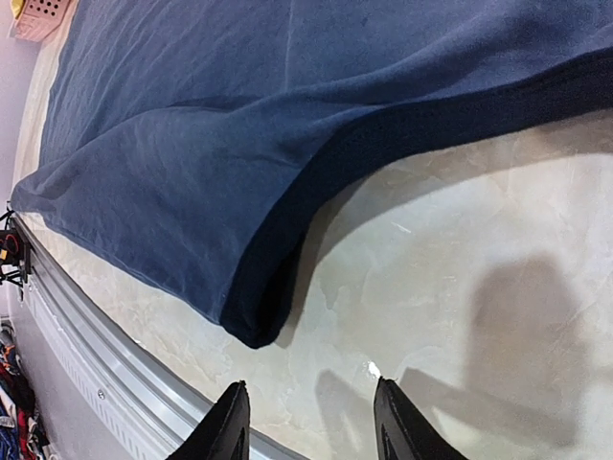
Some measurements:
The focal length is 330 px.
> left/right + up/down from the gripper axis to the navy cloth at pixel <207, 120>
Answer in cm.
4.8 centimetres to the left and 7.3 centimetres up
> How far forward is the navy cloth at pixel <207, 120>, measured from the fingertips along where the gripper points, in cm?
8.8 centimetres
